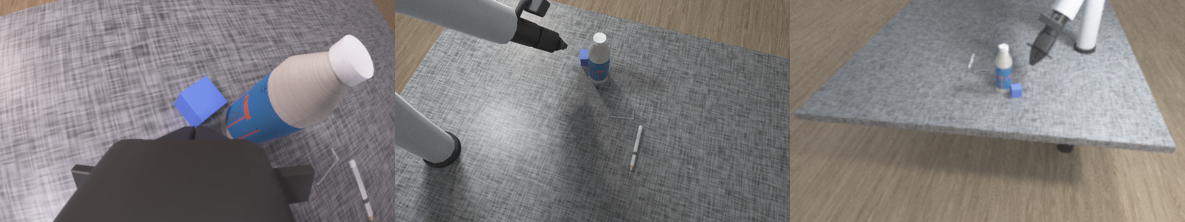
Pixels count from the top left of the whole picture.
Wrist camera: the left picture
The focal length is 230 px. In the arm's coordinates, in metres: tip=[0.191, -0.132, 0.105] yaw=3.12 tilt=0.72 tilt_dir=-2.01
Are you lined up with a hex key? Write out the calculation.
Hex key: at (330, 167)
Going straight down, the gripper lands at: (170, 152)
Gap right in the image ≈ 0.218 m
Gap up in the image ≈ -0.024 m
Image right, in the arm's axes = (cos(yaw), sin(yaw)) = (cos(3.12), sin(3.12)) = (-1.000, 0.022)
Image up, in the arm's axes = (-sin(yaw), cos(yaw)) = (-0.022, -1.000)
Move = gap right × image right + gap up × image up = 0.218 × (-1.000, 0.022) + (-0.024) × (-0.022, -1.000) = (-0.217, 0.029) m
Goal = tip + move = (0.191, -0.132) + (-0.217, 0.029) = (-0.026, -0.103) m
Distance to move = √((-0.217)² + 0.029²) = 0.219 m
Lined up (within 0.02 m)? 0.219 ≥ 0.02, so no
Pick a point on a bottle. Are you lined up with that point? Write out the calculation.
Bottle: at (297, 93)
Going straight down, the gripper lands at: (170, 152)
Gap right in the image ≈ 0.061 m
Gap up in the image ≈ 0.024 m
Image right, in the arm's axes = (cos(yaw), sin(yaw)) = (cos(3.12), sin(3.12)) = (-1.000, 0.022)
Image up, in the arm's axes = (-sin(yaw), cos(yaw)) = (-0.022, -1.000)
Move = gap right × image right + gap up × image up = 0.061 × (-1.000, 0.022) + 0.024 × (-0.022, -1.000) = (-0.062, -0.023) m
Goal = tip + move = (0.191, -0.132) + (-0.062, -0.023) = (0.129, -0.155) m
Distance to move = √((-0.062)² + (-0.023)²) = 0.066 m
Lined up (within 0.02 m)? 0.066 ≥ 0.02, so no
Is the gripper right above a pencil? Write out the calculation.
Pencil: at (361, 188)
Going straight down, the gripper lands at: (170, 152)
Gap right in the image ≈ 0.283 m
Gap up in the image ≈ -0.066 m
Image right, in the arm's axes = (cos(yaw), sin(yaw)) = (cos(3.12), sin(3.12)) = (-1.000, 0.022)
Image up, in the arm's axes = (-sin(yaw), cos(yaw)) = (-0.022, -1.000)
Move = gap right × image right + gap up × image up = 0.283 × (-1.000, 0.022) + (-0.066) × (-0.022, -1.000) = (-0.282, 0.072) m
Goal = tip + move = (0.191, -0.132) + (-0.282, 0.072) = (-0.091, -0.060) m
Distance to move = √((-0.282)² + 0.072²) = 0.291 m
Lined up (within 0.02 m)? 0.291 ≥ 0.02, so no
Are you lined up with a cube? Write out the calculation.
Cube: at (200, 102)
Going straight down, the gripper lands at: (170, 152)
Gap right in the image ≈ 0.021 m
Gap up in the image ≈ 0.045 m
Image right, in the arm's axes = (cos(yaw), sin(yaw)) = (cos(3.12), sin(3.12)) = (-1.000, 0.022)
Image up, in the arm's axes = (-sin(yaw), cos(yaw)) = (-0.022, -1.000)
Move = gap right × image right + gap up × image up = 0.021 × (-1.000, 0.022) + 0.045 × (-0.022, -1.000) = (-0.022, -0.045) m
Goal = tip + move = (0.191, -0.132) + (-0.022, -0.045) = (0.169, -0.177) m
Distance to move = √((-0.022)² + (-0.045)²) = 0.050 m
Lined up (within 0.02 m)? 0.050 ≥ 0.02, so no
